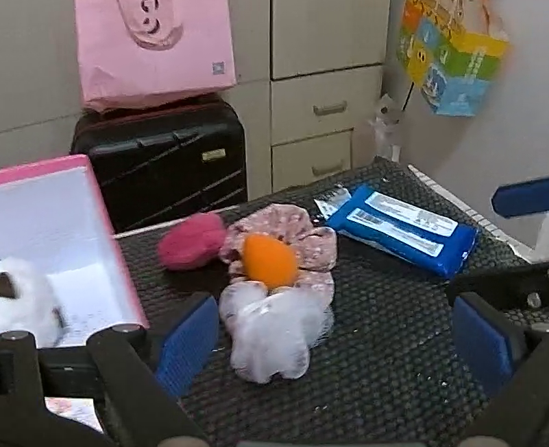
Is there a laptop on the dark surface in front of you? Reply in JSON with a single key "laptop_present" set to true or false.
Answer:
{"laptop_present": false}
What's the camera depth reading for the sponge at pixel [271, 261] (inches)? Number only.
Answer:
15.1
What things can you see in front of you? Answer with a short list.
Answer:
Pink bag, black suitcase, drawers, scrunchie, orange ball, blue packet, colourful bag
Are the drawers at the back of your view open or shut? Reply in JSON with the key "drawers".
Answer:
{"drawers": "shut"}
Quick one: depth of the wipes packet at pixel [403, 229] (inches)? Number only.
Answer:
18.1
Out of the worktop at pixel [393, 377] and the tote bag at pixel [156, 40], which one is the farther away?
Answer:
tote bag
